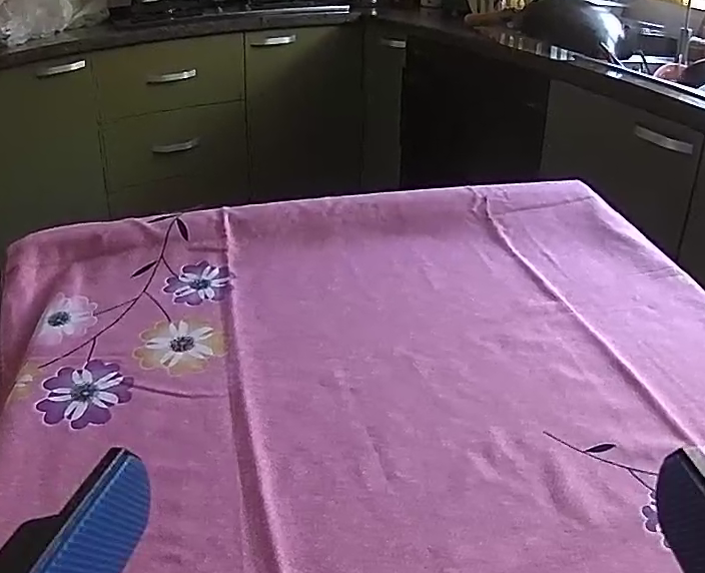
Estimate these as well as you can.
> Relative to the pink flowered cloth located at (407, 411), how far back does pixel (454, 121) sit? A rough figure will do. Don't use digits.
One hundred fourteen centimetres
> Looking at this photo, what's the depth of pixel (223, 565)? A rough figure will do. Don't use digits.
Twenty-eight centimetres
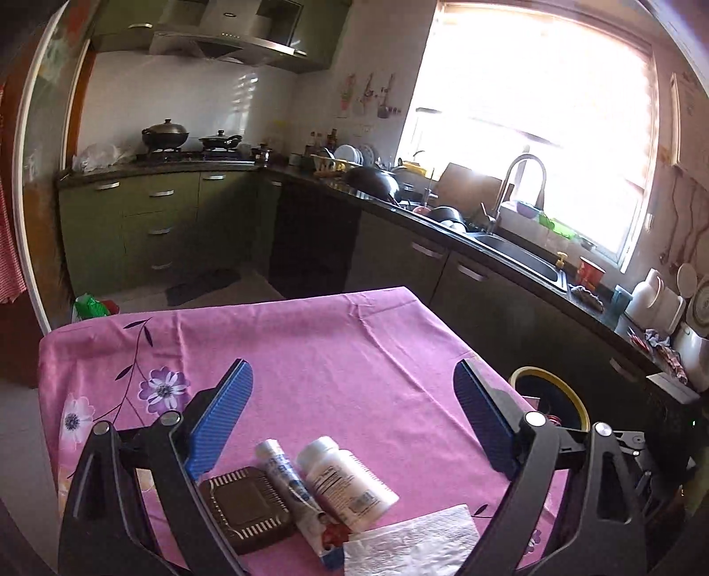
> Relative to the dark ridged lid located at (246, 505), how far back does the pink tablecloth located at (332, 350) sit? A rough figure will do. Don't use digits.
Twenty-two centimetres
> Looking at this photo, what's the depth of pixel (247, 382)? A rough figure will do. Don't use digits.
Eleven centimetres
